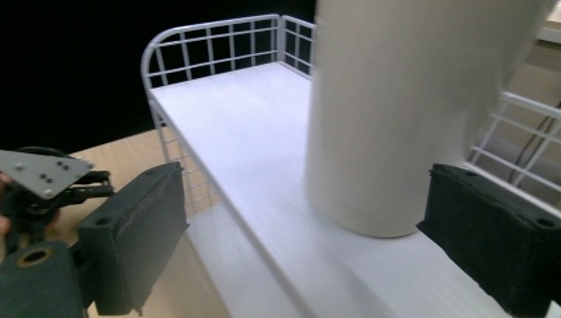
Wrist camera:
the spot at pixel <430, 123> observed depth: 108 mm
depth of the spot at pixel <263, 280>: 325 mm
the spot at pixel <465, 60> camera distance: 95 mm
the spot at pixel <306, 251> observed depth: 135 mm
camera-to-spot at pixel <383, 171> distance: 121 mm
the spot at pixel <65, 200> camera depth: 345 mm
